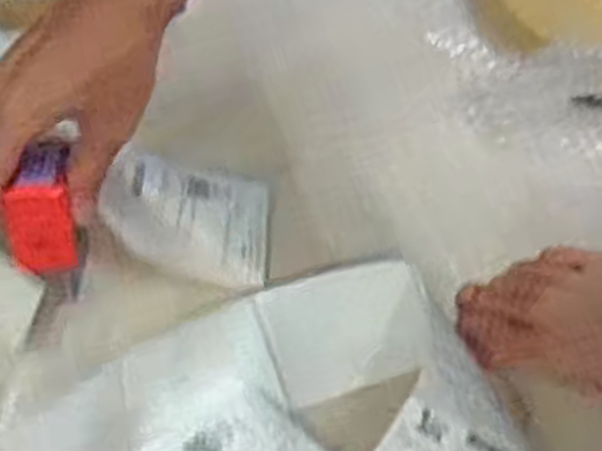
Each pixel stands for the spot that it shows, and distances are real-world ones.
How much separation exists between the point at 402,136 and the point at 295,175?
0.297ft

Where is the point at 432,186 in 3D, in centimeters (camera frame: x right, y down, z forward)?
(9.5, -2.9, 69.0)

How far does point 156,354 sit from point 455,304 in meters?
0.203

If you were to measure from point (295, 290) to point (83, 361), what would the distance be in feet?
0.452

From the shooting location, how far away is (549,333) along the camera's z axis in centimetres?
60.6

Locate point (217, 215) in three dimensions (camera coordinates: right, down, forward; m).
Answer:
(-0.057, -0.007, 0.628)

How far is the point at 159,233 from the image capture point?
2.001 feet

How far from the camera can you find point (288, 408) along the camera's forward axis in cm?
57.8

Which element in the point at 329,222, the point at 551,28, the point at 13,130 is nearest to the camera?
the point at 13,130

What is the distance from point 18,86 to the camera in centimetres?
47.2

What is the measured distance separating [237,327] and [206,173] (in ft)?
0.409

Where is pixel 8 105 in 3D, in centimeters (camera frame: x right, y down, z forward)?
(-15.8, -6.4, 47.7)

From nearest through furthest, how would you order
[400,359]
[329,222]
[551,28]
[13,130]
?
1. [13,130]
2. [400,359]
3. [329,222]
4. [551,28]

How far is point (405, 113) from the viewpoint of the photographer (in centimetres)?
70.5

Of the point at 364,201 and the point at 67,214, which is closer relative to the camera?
the point at 67,214

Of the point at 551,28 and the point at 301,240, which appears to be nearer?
the point at 301,240

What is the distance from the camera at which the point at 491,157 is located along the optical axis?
27.67 inches

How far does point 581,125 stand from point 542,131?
0.092ft

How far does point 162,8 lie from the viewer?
0.454 m

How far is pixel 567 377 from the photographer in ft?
1.953

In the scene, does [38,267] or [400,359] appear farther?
[400,359]

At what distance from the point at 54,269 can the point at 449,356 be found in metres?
0.229

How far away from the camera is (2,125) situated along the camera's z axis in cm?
48.4
